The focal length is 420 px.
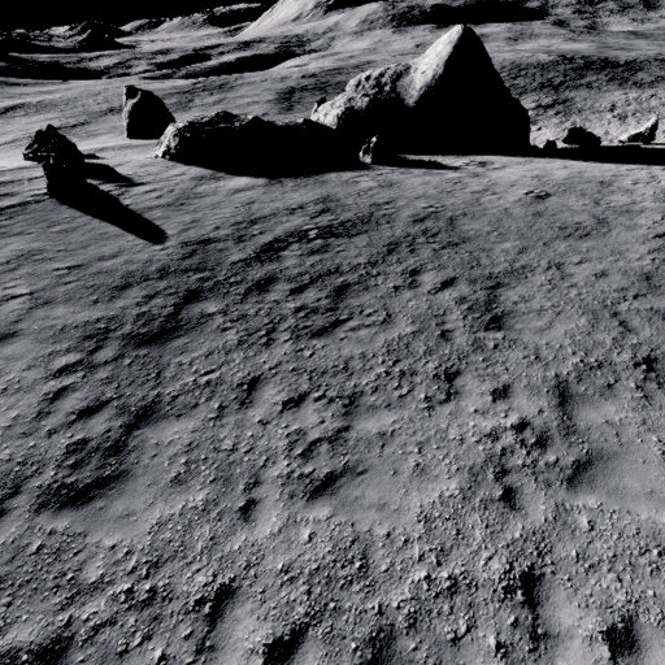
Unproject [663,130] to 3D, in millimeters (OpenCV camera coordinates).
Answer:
(30286, -18471, 39674)

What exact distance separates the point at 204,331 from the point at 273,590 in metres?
6.23

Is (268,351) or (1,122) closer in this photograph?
(268,351)

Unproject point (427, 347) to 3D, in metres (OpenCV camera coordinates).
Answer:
(2.14, 0.35, 9.44)

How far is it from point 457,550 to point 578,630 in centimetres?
158

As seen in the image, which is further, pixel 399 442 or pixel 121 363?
pixel 121 363

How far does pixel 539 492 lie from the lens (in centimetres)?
657

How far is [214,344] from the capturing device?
9729mm

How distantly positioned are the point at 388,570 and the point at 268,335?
5819mm

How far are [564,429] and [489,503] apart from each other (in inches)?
88.3

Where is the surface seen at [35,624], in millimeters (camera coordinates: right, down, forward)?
(-3933, 3864, 5273)

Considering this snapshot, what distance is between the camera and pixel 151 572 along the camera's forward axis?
5.76 meters

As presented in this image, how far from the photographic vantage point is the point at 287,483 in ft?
22.4

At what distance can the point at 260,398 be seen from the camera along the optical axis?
8376mm

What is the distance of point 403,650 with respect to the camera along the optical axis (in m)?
4.97

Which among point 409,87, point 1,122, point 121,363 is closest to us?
point 121,363

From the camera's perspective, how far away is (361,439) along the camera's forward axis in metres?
7.51

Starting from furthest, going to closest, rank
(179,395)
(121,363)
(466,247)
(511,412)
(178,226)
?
(178,226)
(466,247)
(121,363)
(179,395)
(511,412)

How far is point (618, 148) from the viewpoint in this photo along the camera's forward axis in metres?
25.2

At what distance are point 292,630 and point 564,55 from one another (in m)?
96.8

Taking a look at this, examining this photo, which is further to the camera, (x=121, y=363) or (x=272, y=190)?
(x=272, y=190)

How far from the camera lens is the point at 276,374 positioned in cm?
889

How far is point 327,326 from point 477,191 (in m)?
10.6
